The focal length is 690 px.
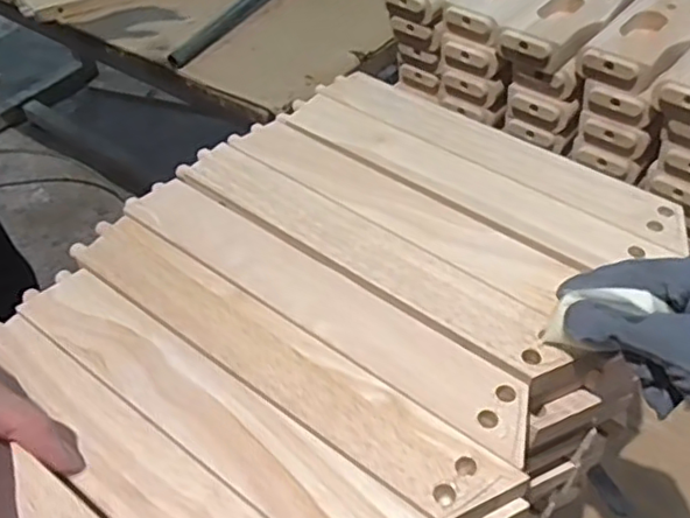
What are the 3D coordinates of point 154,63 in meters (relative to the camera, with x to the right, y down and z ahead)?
(-0.283, -0.290, 1.025)

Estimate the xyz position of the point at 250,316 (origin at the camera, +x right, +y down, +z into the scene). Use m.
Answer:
(-0.054, 0.033, 0.393)

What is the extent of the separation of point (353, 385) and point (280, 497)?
6.8 cm

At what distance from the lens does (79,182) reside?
2272mm

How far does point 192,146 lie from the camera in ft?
7.471

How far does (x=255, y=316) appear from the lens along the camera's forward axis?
0.393m

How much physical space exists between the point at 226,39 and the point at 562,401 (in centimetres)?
84.5

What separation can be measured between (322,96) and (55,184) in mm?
1971

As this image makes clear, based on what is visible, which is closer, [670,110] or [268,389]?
[268,389]

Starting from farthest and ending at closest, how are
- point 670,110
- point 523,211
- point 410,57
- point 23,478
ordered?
point 410,57, point 670,110, point 523,211, point 23,478

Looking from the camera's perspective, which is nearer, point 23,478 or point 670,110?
point 23,478

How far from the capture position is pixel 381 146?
1.646 feet

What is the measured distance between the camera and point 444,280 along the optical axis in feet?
1.335

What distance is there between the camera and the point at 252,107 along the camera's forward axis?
3.106 feet

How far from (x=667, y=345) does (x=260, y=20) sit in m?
0.950

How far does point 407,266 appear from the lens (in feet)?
1.364

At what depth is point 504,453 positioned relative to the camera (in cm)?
32.9

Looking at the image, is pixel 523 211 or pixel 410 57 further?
pixel 410 57

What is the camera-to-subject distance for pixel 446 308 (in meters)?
0.391

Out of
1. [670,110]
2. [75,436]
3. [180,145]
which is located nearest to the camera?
[75,436]

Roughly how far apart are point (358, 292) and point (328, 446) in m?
0.099

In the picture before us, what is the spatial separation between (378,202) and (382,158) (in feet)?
0.161

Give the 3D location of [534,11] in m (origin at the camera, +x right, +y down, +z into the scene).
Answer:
(0.181, -0.237, 0.660)
